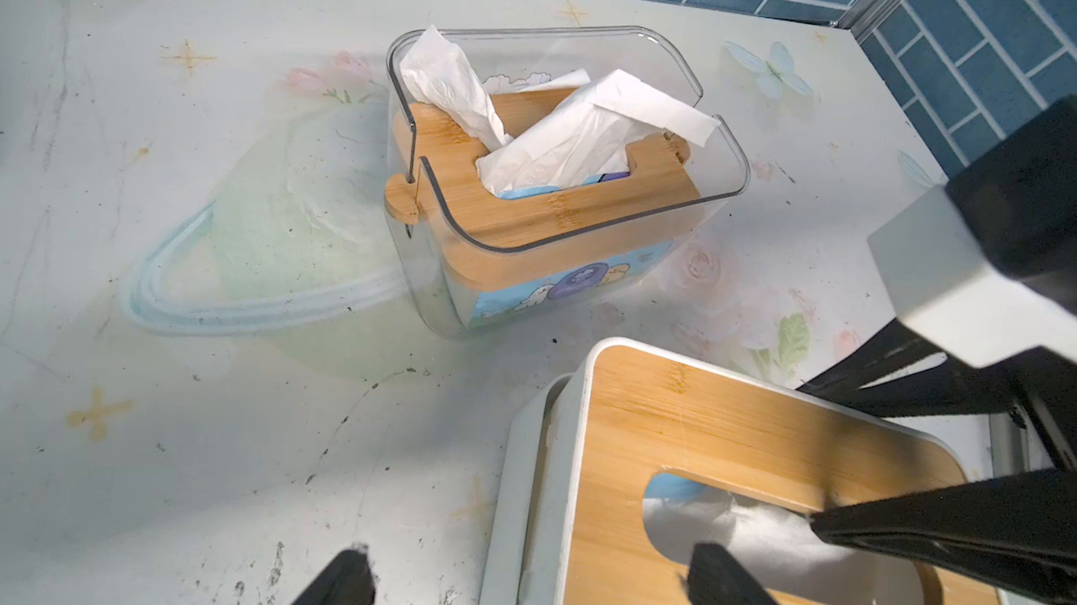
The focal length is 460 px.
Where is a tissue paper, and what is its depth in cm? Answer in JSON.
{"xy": [570, 148], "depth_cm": 23.2}
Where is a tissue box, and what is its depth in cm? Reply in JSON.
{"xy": [470, 270], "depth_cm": 21.6}
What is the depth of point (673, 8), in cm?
52.5
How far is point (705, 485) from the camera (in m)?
0.176
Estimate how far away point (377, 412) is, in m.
0.252
